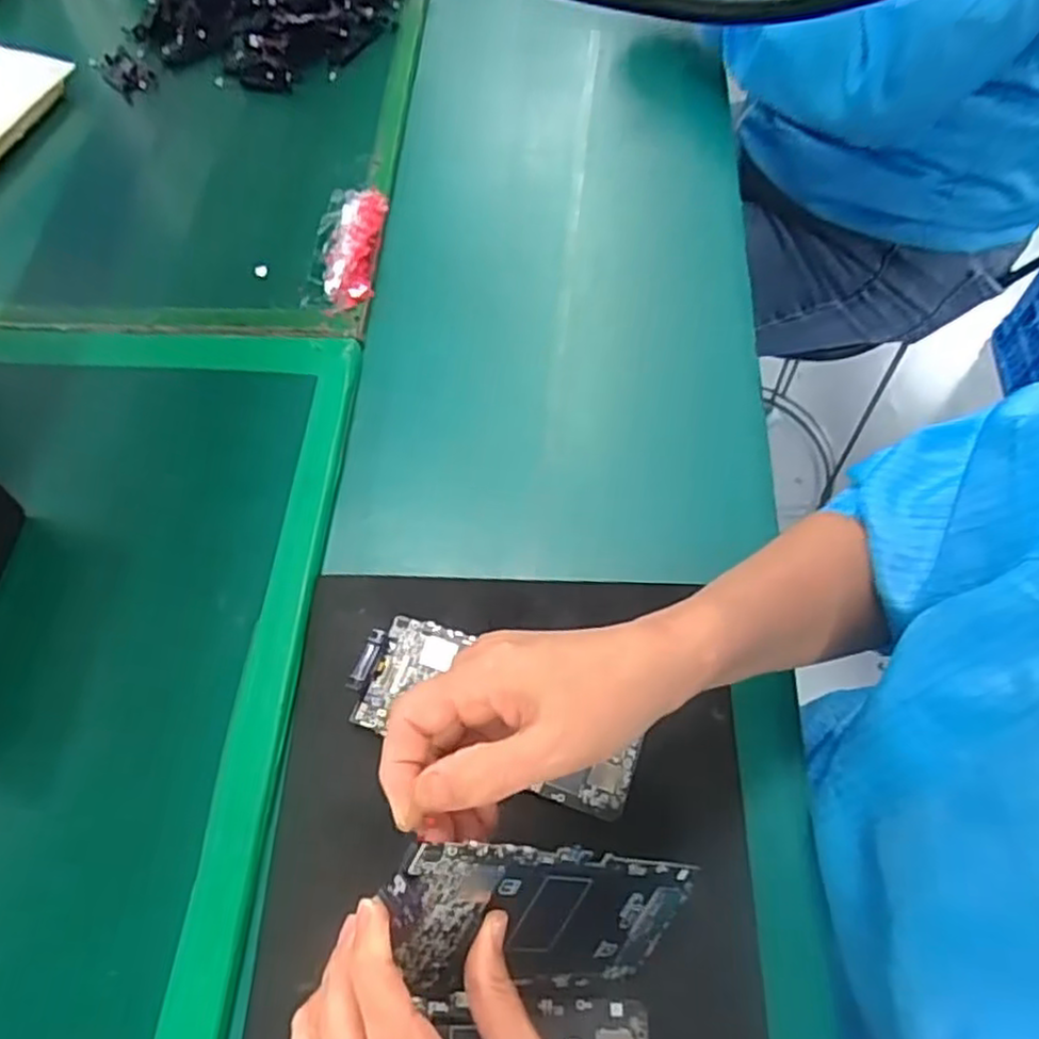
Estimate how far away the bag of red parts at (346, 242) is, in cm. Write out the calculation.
Endpoints: (360, 188), (338, 313)
Actual size ≈ 10.2 cm
Apparent size = √((360 − 338)² + (313 − 188)²) = 127 px
Focal length ≈ 760 px
Distance = focal length × actual size / apparent size = 760 × 10.2 / 127 = 61.0 cm
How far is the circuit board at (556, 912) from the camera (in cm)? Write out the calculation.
Endpoints: (379, 898), (689, 898)
Actual size ≈ 13.0 cm
Apparent size = 689 − 379 = 310 px
Distance = focal length × actual size / apparent size = 760 × 13.0 / 310 = 31.9 cm
